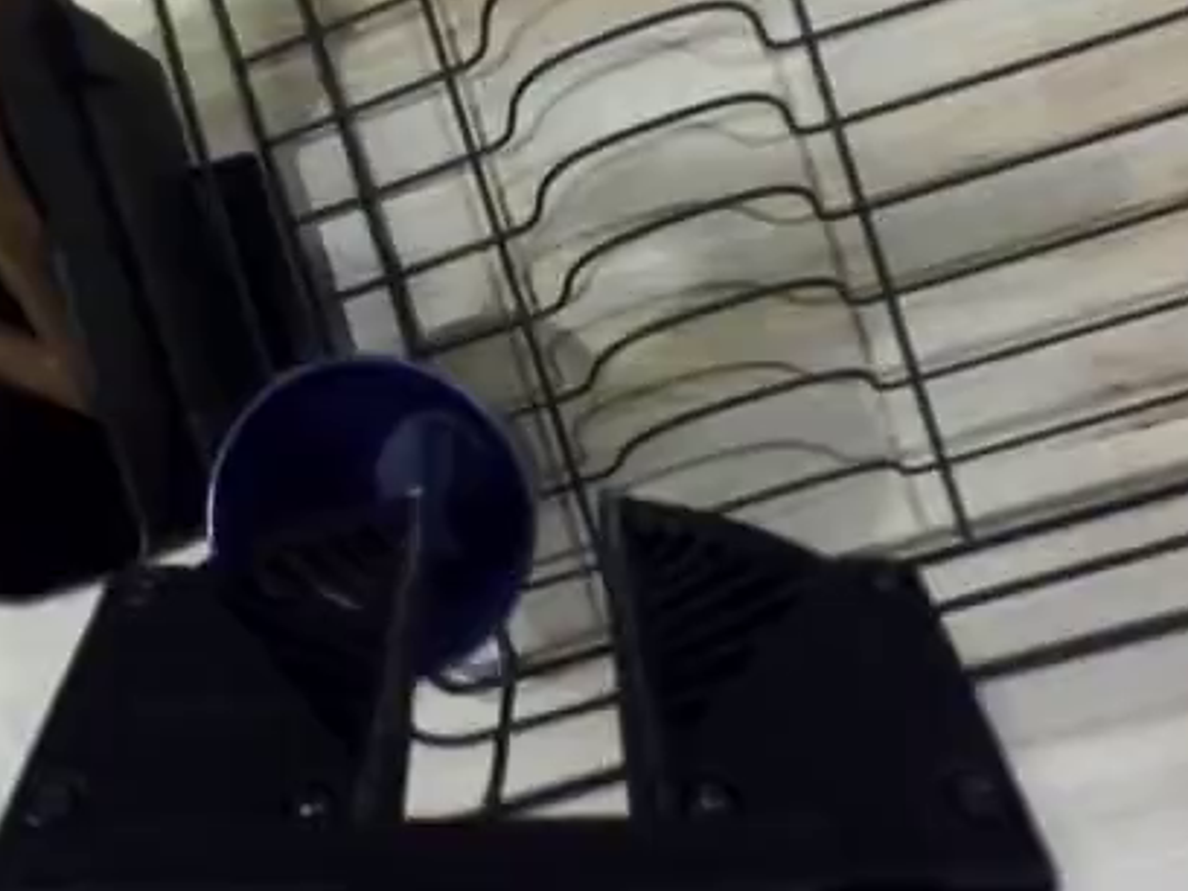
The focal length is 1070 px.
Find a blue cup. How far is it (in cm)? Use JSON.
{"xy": [359, 438], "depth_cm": 27.0}
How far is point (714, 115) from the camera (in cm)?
34.9
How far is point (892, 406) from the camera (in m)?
0.346
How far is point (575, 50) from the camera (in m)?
0.351
